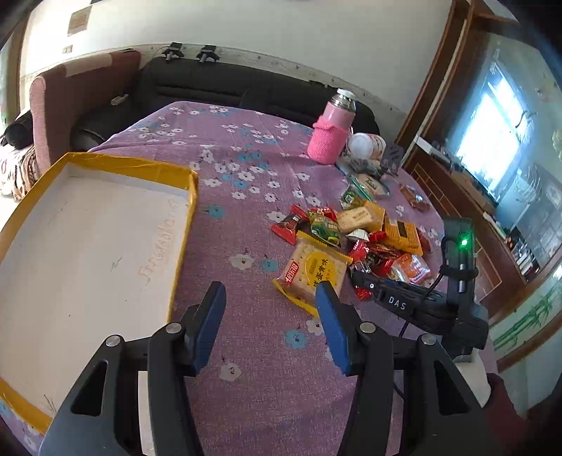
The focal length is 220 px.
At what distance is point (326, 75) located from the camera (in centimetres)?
132.2

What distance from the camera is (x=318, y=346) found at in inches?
7.47

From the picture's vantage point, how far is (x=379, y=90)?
1.36 m

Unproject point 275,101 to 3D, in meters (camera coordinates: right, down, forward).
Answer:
(0.038, -0.874, 1.284)

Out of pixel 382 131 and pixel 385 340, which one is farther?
pixel 382 131

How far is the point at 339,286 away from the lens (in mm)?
228

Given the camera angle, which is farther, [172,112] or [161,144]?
[172,112]

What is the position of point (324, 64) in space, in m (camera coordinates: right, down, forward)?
(0.413, -1.265, 1.262)

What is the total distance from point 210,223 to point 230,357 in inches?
6.35

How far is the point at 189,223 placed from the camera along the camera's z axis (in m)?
0.20

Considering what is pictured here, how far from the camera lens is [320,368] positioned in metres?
0.17

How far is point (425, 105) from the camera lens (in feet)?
3.73

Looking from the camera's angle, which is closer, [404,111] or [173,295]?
[173,295]

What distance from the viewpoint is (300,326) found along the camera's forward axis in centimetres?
20.2

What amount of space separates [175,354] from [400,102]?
2143 mm

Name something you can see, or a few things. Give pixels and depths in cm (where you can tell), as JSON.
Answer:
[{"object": "purple flowered tablecloth", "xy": [246, 175], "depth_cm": 35.7}, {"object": "dark sofa", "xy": [229, 84], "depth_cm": 118.1}, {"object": "wooden cabinet", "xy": [467, 196]}, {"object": "yellow cracker pack", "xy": [314, 272], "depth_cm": 23.2}, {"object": "yellow-rimmed white tray", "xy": [87, 238], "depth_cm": 17.9}]

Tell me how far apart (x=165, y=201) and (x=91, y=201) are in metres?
0.11

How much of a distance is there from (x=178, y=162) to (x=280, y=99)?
125.1 centimetres
